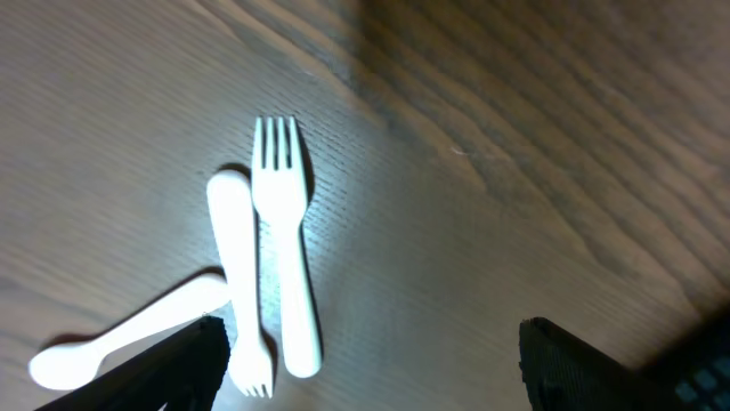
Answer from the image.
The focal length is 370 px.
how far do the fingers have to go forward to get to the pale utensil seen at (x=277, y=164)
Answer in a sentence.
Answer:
The approach-axis offset between the TCP and the pale utensil seen at (x=277, y=164) is 10.3 centimetres.
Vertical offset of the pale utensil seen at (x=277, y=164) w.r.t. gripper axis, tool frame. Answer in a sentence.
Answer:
To line the gripper up with the pale utensil seen at (x=277, y=164) in its own frame, it must move 1.0 centimetres up.
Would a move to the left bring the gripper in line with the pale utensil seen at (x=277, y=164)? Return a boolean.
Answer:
True
